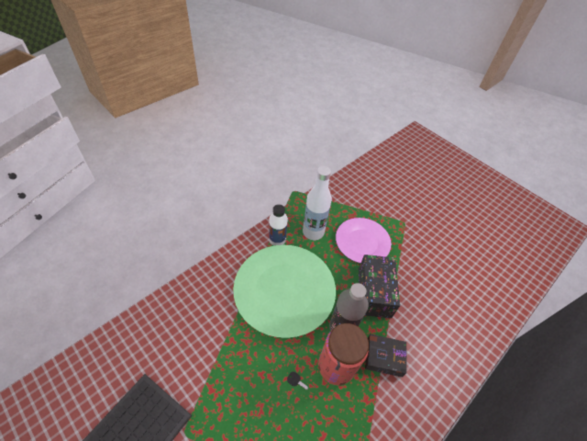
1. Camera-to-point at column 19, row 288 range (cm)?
155 centimetres
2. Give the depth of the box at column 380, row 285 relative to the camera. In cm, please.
84 centimetres
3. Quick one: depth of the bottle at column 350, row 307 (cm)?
72 centimetres
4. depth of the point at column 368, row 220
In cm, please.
103 centimetres
